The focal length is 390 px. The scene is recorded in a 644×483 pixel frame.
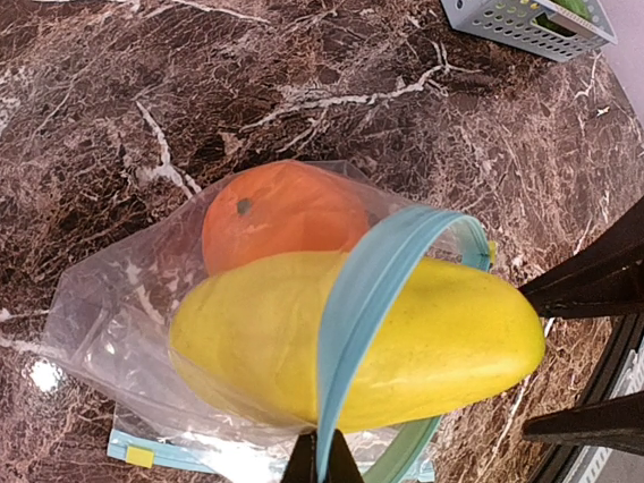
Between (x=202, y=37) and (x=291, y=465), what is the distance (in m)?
0.24

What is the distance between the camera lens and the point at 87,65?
188 mm

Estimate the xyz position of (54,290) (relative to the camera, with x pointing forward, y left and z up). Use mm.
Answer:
(168, 138, -26)

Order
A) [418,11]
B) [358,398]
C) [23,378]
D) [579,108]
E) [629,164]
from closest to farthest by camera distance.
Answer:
[358,398], [23,378], [418,11], [579,108], [629,164]

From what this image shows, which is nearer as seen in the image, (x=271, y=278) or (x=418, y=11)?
(x=271, y=278)

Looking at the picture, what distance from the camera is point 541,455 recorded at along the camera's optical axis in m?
0.28

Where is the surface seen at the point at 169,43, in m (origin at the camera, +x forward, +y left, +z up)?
(0.209, 0.095, 0.124)

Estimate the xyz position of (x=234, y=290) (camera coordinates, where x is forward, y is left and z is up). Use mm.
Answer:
(106, 24, -14)

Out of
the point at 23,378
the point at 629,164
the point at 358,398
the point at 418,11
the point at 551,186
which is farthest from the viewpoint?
the point at 629,164

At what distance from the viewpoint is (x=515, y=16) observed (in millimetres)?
273

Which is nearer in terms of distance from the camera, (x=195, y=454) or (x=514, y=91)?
(x=195, y=454)

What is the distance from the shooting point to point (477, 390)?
3.63 inches

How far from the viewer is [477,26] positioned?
0.29 metres

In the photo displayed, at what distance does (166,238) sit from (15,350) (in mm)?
106

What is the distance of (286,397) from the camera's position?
0.298 feet

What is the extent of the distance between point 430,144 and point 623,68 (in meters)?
0.52

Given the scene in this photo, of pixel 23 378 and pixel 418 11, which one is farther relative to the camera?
pixel 418 11

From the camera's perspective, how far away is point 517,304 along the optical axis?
0.318 feet

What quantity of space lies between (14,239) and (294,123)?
0.18 meters

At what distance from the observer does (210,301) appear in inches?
4.23

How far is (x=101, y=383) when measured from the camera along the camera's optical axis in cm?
16.8

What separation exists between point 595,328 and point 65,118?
1.573 feet

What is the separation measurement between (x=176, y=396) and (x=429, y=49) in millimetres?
309
